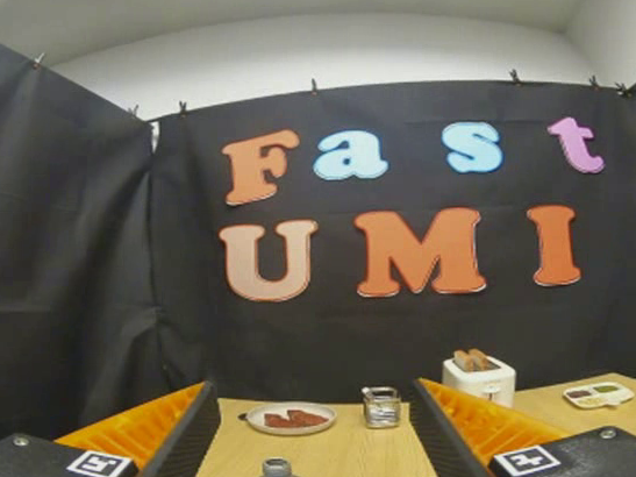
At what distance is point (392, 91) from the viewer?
4.168 feet

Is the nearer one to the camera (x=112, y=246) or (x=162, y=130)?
(x=112, y=246)

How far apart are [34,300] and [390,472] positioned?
1055mm

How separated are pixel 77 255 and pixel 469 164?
4.223ft

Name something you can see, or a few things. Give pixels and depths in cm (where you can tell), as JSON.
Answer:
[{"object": "small white tray", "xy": [599, 393], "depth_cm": 65.4}, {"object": "white toaster", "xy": [480, 376], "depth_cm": 68.6}, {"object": "white plate", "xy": [291, 419], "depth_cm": 83.0}, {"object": "small clear glass cup", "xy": [380, 406]}]

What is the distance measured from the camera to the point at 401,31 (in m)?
1.540

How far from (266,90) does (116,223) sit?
0.938 meters

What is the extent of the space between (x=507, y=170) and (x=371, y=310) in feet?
2.133

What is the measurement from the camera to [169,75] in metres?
1.794

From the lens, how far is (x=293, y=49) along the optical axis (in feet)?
5.407

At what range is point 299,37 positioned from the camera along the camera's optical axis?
1.664 metres

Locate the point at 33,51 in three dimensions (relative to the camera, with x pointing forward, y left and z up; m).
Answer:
(1.680, 1.853, 1.465)

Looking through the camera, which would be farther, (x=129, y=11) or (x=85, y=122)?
(x=129, y=11)

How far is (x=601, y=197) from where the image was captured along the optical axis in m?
0.942

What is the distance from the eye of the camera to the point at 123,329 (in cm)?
114.4

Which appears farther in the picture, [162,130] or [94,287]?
[162,130]

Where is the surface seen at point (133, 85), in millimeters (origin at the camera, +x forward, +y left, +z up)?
(1845, 1047, 1027)

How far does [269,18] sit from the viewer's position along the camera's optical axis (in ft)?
5.711
